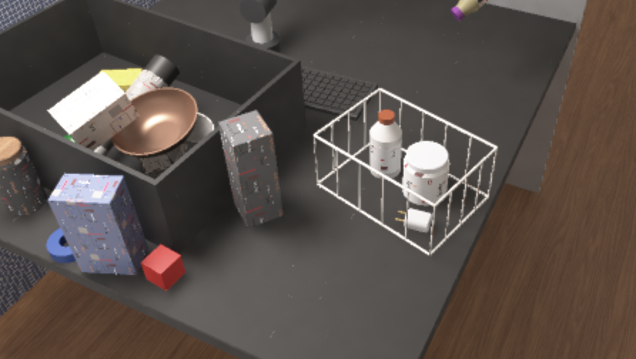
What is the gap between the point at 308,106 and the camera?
141.9 centimetres

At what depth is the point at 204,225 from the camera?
46.89 inches

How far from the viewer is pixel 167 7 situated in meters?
1.780

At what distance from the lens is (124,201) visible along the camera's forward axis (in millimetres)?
1057

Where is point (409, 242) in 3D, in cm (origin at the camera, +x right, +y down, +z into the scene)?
(16.1, 11.1, 113.4)

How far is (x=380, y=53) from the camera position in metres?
1.575

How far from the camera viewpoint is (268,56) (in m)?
1.296

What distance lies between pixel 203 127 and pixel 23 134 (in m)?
0.316

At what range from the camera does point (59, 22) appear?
148.9 centimetres

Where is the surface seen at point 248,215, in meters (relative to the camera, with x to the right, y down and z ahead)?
(-0.121, 0.064, 1.164)

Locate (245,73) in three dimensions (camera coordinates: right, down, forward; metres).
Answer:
(-0.150, -0.223, 1.370)

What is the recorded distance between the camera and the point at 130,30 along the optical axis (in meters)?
1.506

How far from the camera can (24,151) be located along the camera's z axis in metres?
1.185
